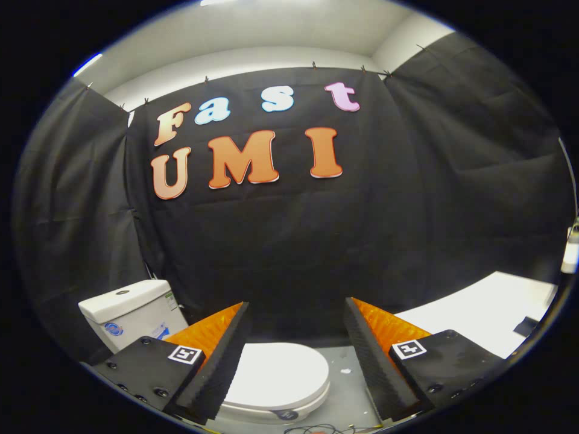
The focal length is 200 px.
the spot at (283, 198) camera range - 40 inches
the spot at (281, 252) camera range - 40 inches
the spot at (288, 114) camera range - 40 inches
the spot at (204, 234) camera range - 41 inches
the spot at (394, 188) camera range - 38 inches
